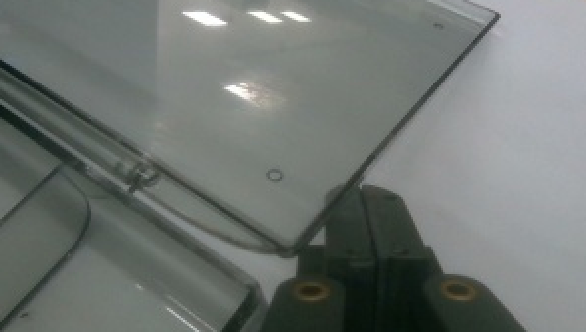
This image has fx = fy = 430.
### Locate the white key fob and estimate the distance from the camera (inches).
white key fob not visible

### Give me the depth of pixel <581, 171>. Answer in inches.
4.9

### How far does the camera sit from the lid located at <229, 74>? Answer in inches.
5.9

